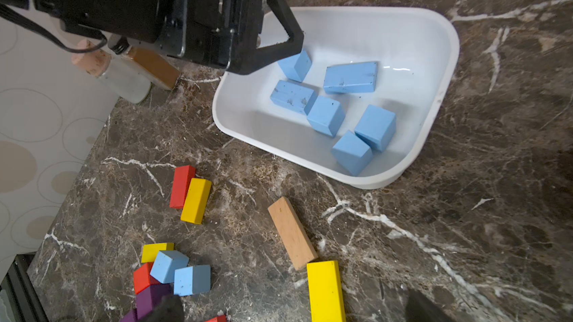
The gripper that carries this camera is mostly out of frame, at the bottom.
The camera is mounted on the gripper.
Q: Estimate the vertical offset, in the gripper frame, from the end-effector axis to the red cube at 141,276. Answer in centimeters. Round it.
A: In the gripper frame, the vertical correction needed to align with the red cube at 141,276 is 16 centimeters down.
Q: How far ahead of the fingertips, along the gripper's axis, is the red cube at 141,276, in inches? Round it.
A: 6 inches or so.
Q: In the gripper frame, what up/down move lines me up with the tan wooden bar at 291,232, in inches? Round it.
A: For the arm to point straight at the tan wooden bar at 291,232, its up/down shift in the gripper frame is 3 inches down.
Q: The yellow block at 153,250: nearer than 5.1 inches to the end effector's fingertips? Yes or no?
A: No
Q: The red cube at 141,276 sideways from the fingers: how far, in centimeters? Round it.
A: For the red cube at 141,276: 21 centimeters to the left.
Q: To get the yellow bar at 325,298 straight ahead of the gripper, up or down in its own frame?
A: For pointing at the yellow bar at 325,298, the required vertical shift in the gripper's frame is down.
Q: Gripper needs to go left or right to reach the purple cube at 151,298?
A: Hmm, left.
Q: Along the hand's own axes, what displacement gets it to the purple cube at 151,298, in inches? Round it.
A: Using the gripper's own axes, the move from the fingertips to the purple cube at 151,298 is 7 inches to the left, 7 inches down and 5 inches forward.
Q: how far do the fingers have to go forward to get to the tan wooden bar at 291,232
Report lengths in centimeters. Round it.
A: Something like 14 centimeters.
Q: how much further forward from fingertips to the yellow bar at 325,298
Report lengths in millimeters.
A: It's 84 millimeters.
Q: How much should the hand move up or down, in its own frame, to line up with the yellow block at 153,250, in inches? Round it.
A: The TCP, moving up or down in the gripper's own frame to center on the yellow block at 153,250, needs to go 6 inches down.
